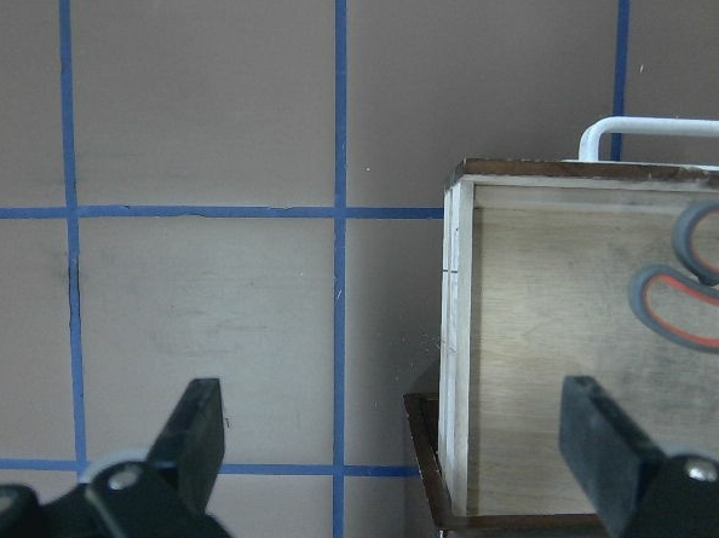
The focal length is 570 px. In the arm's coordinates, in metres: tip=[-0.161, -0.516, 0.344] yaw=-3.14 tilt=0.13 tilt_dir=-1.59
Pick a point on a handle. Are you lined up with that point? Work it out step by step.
Handle: at (638, 126)
Going straight down, the gripper lands at: (372, 261)
Error right in the picture ≈ 0.168 m
Error up in the picture ≈ 0.098 m
Picture right, in the arm's axes = (cos(yaw), sin(yaw)) = (cos(-3.14), sin(-3.14)) = (-1.000, -0.002)
Picture up, in the arm's axes = (-sin(yaw), cos(yaw)) = (0.002, -1.000)
Move = error right × picture right + error up × picture up = 0.168 × (-1.000, -0.002) + 0.098 × (0.002, -1.000) = (-0.168, -0.098) m
Goal = tip + move = (-0.161, -0.516) + (-0.168, -0.098) = (-0.329, -0.614) m
Distance to move = √((-0.168)² + (-0.098)²) = 0.194 m
Lined up (within 0.02 m)? 0.194 ≥ 0.02, so no
